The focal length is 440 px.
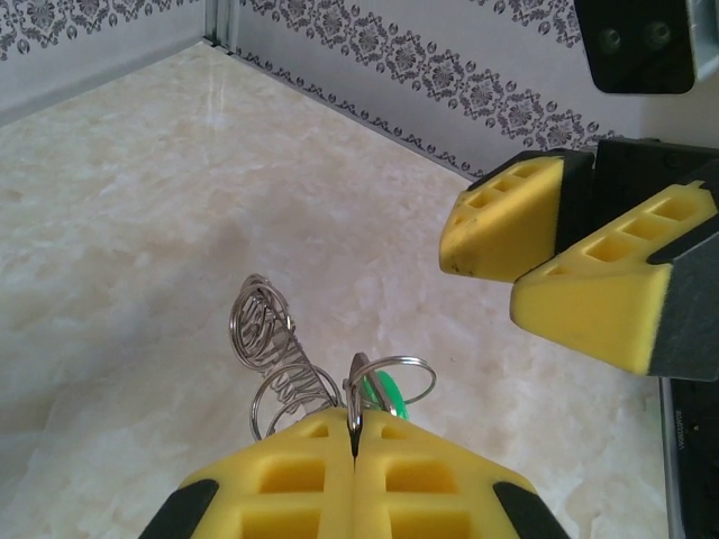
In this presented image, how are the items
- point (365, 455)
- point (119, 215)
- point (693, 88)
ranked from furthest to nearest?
point (119, 215), point (693, 88), point (365, 455)

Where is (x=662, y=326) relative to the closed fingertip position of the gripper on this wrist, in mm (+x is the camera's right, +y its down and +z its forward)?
(82, -20, 23)

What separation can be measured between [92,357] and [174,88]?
37.7 centimetres

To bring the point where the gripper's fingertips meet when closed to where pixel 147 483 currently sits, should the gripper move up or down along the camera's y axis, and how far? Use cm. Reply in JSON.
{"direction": "down", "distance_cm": 9.9}

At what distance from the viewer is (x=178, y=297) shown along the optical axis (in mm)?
367

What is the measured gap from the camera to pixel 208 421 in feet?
1.022

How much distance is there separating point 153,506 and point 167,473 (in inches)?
0.80

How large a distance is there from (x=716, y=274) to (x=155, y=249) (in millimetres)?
386

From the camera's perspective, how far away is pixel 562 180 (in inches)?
6.97

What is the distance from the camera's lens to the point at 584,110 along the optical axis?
22.28 inches

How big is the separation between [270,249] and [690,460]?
1.403ft

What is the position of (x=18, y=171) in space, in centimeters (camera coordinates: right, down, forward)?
(-30.8, -9.4, 40.4)

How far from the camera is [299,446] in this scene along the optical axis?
0.245 feet

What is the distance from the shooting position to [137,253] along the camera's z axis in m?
0.384

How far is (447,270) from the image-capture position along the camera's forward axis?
0.571ft

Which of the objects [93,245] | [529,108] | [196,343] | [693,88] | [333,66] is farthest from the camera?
[333,66]

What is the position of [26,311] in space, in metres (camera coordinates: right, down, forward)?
(-0.242, 0.029, 0.325)

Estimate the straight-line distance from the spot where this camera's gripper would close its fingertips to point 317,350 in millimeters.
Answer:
280

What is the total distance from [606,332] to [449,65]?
0.572m

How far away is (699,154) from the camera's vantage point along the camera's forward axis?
14.5 cm

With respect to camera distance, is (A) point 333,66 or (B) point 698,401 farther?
(A) point 333,66

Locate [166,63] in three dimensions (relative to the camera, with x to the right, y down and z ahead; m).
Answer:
(-0.246, -0.278, 0.581)

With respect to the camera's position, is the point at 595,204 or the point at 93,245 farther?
the point at 93,245

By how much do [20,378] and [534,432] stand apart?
0.393 m

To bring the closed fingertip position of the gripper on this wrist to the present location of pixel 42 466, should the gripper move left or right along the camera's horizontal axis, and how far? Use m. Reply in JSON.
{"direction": "left", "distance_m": 0.191}

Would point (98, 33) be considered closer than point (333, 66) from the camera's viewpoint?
Yes

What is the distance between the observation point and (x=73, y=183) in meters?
0.413
